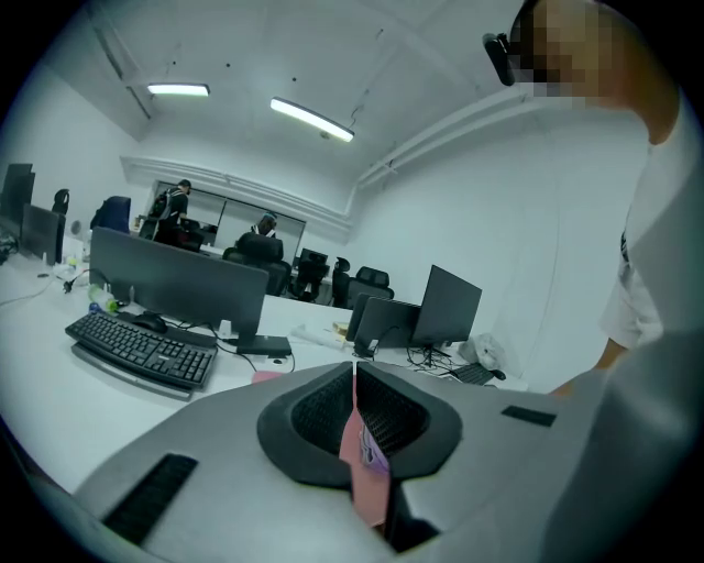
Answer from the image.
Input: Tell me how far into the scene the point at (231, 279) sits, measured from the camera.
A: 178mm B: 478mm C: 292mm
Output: B
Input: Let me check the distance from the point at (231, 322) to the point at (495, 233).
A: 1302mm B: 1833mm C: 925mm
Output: B
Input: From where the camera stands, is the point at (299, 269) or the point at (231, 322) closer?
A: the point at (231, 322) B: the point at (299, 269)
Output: A
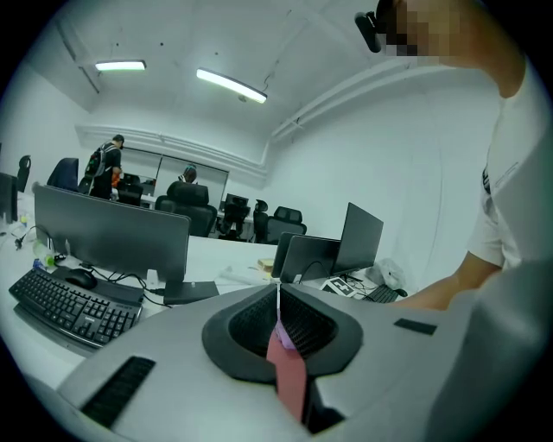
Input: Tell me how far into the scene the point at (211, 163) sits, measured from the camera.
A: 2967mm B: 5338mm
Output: A
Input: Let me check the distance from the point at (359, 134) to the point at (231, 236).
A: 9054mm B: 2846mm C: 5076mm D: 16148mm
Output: B
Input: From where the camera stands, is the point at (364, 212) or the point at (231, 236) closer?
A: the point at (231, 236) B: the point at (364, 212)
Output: B
